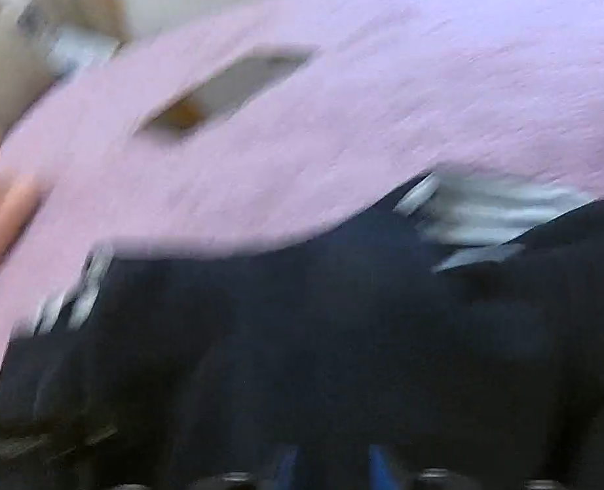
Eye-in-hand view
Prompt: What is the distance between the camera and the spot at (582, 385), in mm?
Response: 166 mm

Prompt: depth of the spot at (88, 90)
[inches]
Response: 40.2 in

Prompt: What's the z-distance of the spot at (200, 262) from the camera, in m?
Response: 0.292 m

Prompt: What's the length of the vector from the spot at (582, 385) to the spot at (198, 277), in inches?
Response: 8.3 in

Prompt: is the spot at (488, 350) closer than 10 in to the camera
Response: yes

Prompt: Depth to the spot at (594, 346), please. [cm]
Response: 17.9 cm

